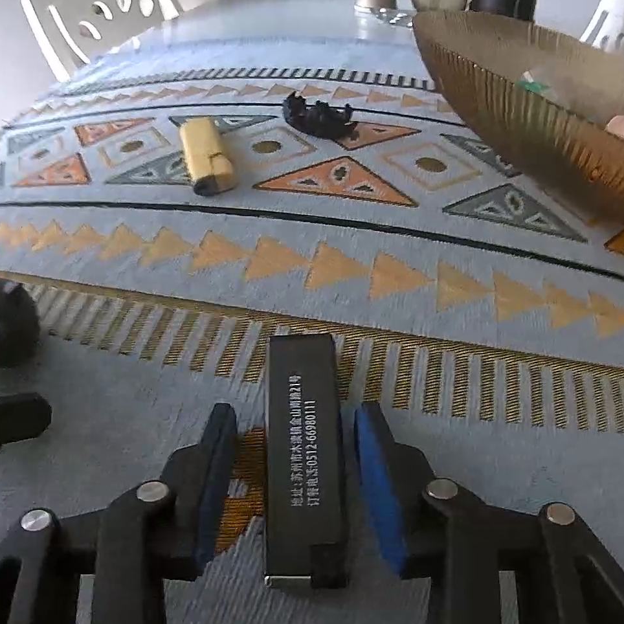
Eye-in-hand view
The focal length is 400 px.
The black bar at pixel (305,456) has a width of 2.3 cm.
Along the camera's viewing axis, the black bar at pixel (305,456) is 10.9 cm out.
